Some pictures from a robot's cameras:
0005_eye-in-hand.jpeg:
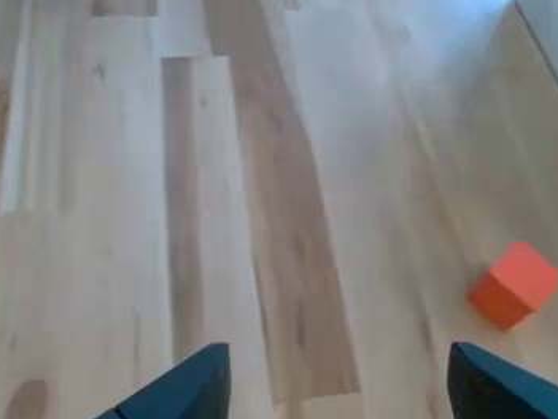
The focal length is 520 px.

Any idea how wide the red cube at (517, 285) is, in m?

0.042 m

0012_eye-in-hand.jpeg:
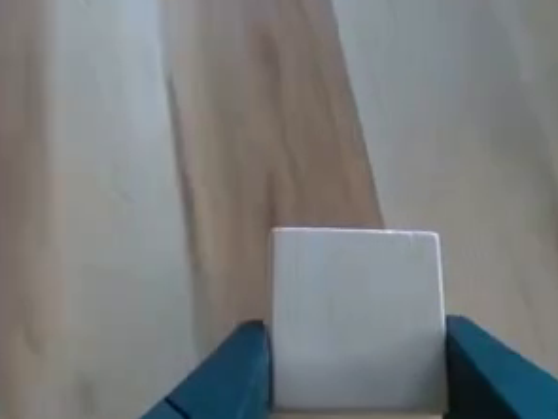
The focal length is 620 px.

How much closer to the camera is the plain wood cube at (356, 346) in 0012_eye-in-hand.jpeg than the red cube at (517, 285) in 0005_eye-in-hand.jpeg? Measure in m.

0.156 m

